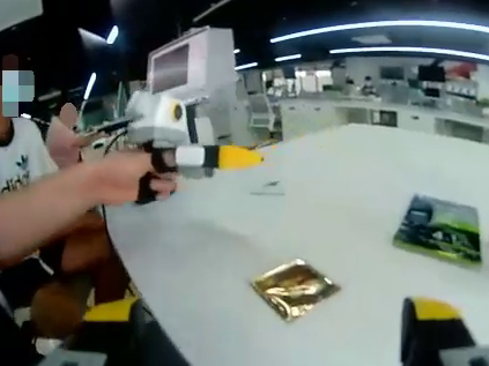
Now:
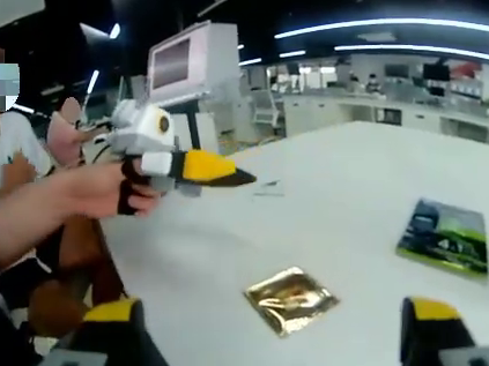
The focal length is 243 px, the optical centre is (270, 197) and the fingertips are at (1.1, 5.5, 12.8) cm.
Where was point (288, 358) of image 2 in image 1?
[293, 343]
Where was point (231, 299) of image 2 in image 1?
[238, 289]
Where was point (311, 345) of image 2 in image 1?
[315, 332]
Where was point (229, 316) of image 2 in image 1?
[236, 305]
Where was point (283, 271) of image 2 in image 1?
[287, 263]
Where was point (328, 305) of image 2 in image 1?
[330, 292]
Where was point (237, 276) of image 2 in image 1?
[243, 268]
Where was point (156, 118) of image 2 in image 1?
[171, 107]
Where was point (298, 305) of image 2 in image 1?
[302, 293]
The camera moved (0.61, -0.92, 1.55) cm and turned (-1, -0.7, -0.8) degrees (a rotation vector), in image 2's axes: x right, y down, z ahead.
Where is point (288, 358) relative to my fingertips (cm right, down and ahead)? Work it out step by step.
Same point in image 1: (293, 343)
Lens distortion: too large to triangulate
Depth by eye ≈ 14.7 cm
Right of the camera ≈ 1.3 cm
Down from the camera ≈ 11.6 cm
Offset = (right, down, depth) - fingertips = (1.3, 11.6, 14.7) - (1.1, 5.5, 12.8) = (0.2, 6.1, 1.9) cm
If I closed now, would that point be between the fingertips? no
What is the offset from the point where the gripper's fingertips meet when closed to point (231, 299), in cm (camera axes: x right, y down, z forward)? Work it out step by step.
Same point in image 1: (238, 289)
Lens distortion: too large to triangulate
Depth by eye ≈ 20.5 cm
Right of the camera ≈ -3.6 cm
Down from the camera ≈ 9.3 cm
Offset = (right, down, depth) - fingertips = (-3.6, 9.3, 20.5) - (1.1, 5.5, 12.8) = (-4.7, 3.8, 7.7) cm
If I closed now, would that point be between the fingertips? no
